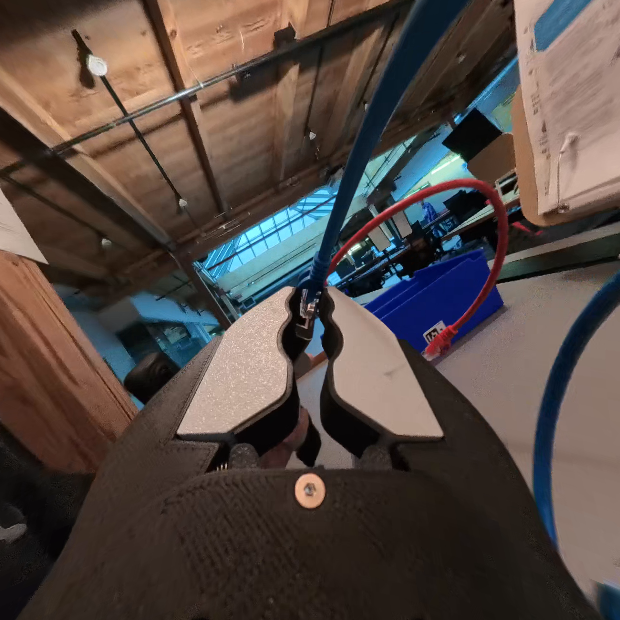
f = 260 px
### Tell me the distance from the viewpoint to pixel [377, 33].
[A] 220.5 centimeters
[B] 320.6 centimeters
B

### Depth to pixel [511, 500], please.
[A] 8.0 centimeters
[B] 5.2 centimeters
B

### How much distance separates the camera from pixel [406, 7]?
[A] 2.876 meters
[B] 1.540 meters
A

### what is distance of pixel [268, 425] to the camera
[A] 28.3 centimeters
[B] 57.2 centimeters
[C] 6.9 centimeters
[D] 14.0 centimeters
C

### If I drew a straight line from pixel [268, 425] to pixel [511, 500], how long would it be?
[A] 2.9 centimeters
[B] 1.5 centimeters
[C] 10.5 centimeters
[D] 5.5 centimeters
D

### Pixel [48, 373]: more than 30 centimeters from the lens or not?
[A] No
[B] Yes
B

